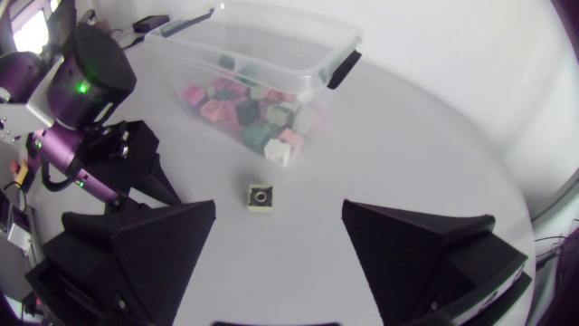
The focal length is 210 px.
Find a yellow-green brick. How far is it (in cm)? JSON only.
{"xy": [262, 196], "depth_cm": 25.9}
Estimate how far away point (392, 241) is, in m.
0.065
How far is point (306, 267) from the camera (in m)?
0.222
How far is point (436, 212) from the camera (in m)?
0.262
